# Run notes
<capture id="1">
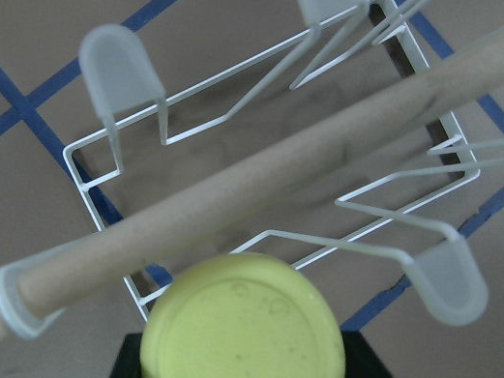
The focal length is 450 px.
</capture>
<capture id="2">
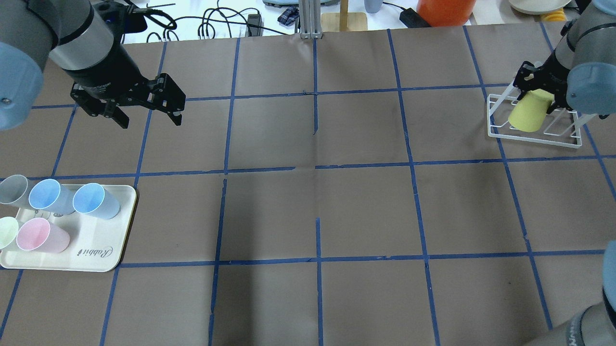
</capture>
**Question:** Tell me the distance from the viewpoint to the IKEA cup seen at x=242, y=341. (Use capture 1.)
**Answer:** About 5.1 inches from the camera.

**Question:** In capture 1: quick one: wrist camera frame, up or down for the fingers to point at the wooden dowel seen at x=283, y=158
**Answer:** It has to go up to point at the wooden dowel seen at x=283, y=158.

